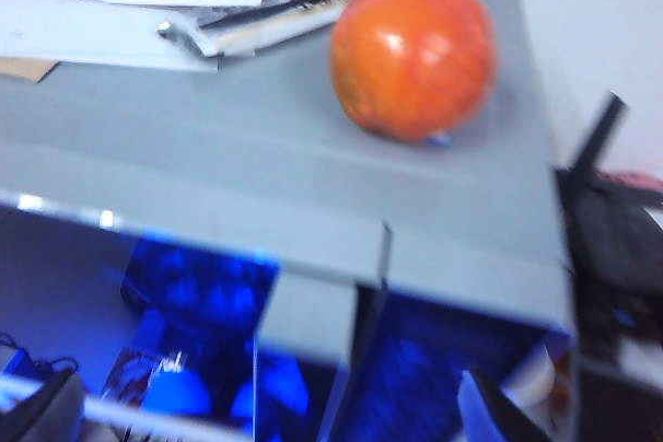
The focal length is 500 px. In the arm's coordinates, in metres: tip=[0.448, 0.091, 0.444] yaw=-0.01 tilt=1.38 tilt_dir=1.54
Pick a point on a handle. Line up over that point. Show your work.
Handle: at (307, 346)
Where the gripper would land: below the picture
Gap right in the picture ≈ 0.011 m
Gap up in the picture ≈ 0.049 m
Picture right, in the arm's axes = (cos(yaw), sin(yaw)) = (cos(-0.01), sin(-0.01)) = (1.000, -0.010)
Picture up, in the arm's axes = (-sin(yaw), cos(yaw)) = (0.010, 1.000)
Move = gap right × picture right + gap up × picture up = 0.011 × (1.000, -0.010) + 0.049 × (0.010, 1.000) = (0.011, 0.049) m
Goal = tip + move = (0.448, 0.091) + (0.011, 0.049) = (0.459, 0.140) m
Distance to move = √(0.011² + 0.049²) = 0.050 m
Lined up before the move (within 0.02 m)? 0.050 ≥ 0.02, so no
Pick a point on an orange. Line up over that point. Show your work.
Orange: at (411, 54)
Where the gripper would land: below the picture
Gap right in the picture ≈ 0.045 m
Gap up in the picture ≈ 0.138 m
Picture right, in the arm's axes = (cos(yaw), sin(yaw)) = (cos(-0.01), sin(-0.01)) = (1.000, -0.010)
Picture up, in the arm's axes = (-sin(yaw), cos(yaw)) = (0.010, 1.000)
Move = gap right × picture right + gap up × picture up = 0.045 × (1.000, -0.010) + 0.138 × (0.010, 1.000) = (0.046, 0.138) m
Goal = tip + move = (0.448, 0.091) + (0.046, 0.138) = (0.494, 0.229) m
Distance to move = √(0.046² + 0.138²) = 0.145 m
Lined up before the move (within 0.02 m)? 0.145 ≥ 0.02, so no
